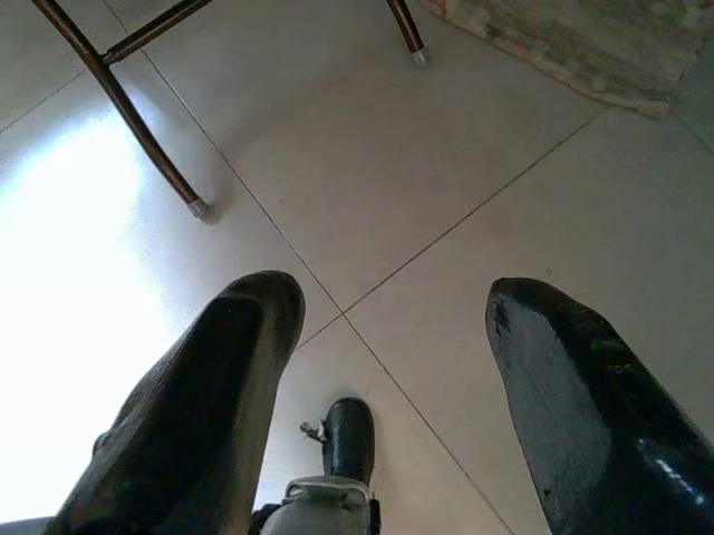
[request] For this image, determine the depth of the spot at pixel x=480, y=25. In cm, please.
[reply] 74 cm
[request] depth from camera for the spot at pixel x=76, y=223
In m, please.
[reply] 0.71 m
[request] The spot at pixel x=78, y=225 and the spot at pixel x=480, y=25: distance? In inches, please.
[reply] 29 in
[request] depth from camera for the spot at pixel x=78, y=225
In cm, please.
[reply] 71 cm
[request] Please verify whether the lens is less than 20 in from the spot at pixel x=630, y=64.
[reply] nope
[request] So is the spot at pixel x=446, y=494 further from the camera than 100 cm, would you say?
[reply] nope
